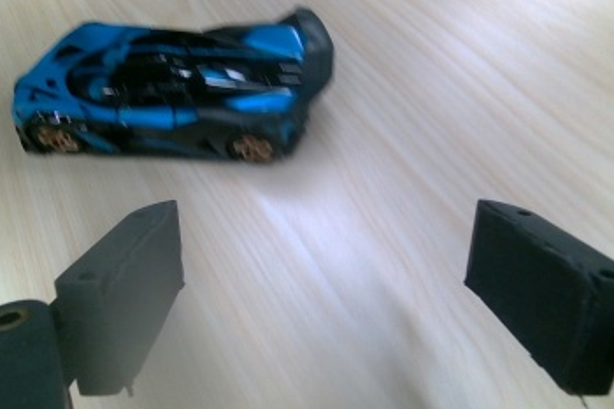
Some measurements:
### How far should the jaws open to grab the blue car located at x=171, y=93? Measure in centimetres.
5.6

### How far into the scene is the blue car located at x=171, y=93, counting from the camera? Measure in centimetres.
15.7

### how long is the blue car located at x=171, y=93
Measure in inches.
5.5

